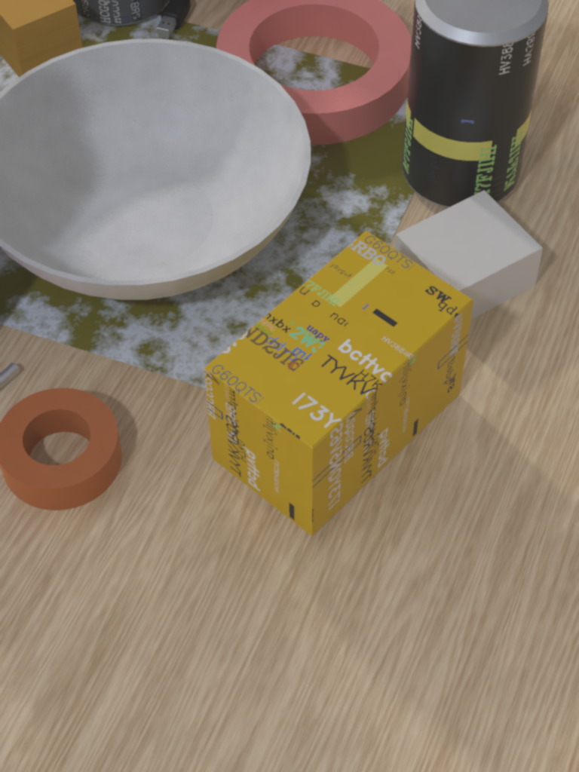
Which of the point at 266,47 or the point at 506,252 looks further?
the point at 266,47

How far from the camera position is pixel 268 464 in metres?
0.64

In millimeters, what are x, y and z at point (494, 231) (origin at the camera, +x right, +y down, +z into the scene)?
(106, -80, 725)

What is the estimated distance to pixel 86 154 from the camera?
78.7 cm

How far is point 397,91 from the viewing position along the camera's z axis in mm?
807

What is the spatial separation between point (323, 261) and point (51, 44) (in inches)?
8.72

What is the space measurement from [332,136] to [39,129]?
16.4 cm

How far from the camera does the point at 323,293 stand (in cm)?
64.3

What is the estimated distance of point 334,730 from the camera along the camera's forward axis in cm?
59.6

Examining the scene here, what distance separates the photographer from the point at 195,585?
0.64 metres

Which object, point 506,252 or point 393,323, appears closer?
point 393,323

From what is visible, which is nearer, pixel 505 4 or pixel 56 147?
pixel 505 4

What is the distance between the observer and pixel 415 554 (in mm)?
646

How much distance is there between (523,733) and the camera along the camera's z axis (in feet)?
1.95

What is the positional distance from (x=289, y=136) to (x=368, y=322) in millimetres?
161

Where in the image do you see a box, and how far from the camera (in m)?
(337, 380), 0.614 m

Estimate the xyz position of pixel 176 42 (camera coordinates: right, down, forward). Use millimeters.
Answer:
(-63, -190, 778)

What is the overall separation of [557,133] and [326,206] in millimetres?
146
